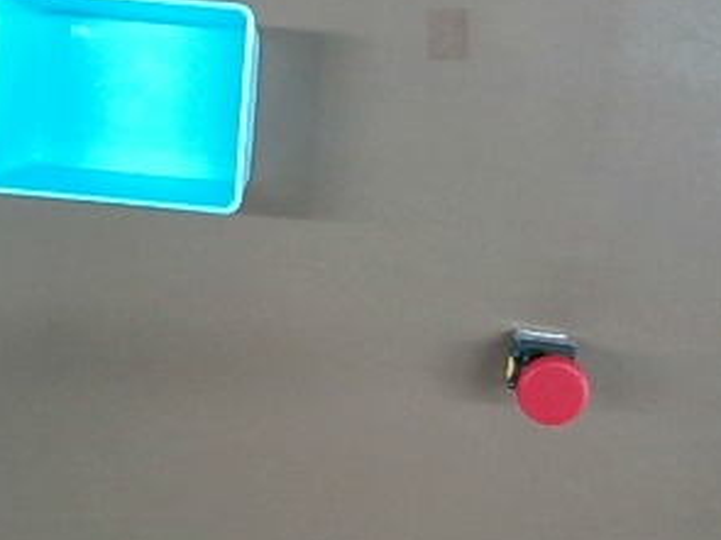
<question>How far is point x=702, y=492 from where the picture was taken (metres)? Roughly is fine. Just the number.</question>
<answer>0.59</answer>
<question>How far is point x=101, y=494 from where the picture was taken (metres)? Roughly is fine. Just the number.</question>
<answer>0.61</answer>
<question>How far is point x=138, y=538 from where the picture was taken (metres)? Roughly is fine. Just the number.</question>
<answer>0.61</answer>
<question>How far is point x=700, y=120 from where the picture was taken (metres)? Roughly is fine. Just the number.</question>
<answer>0.55</answer>
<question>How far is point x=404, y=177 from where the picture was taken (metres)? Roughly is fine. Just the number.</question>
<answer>0.57</answer>
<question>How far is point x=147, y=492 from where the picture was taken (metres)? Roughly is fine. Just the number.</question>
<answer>0.61</answer>
